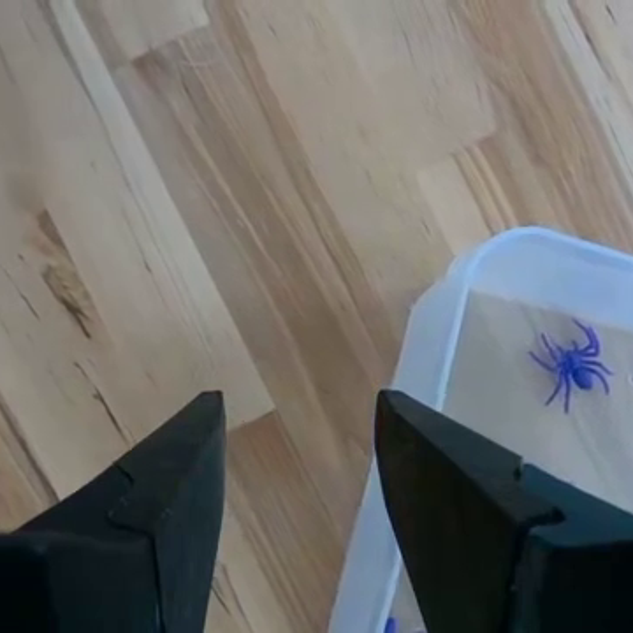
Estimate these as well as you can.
Counting only the direction the gripper points, the purple spider is ahead of the jaw tips by 10.3 cm.
Relative to the end effector, the purple spider falls on the right.
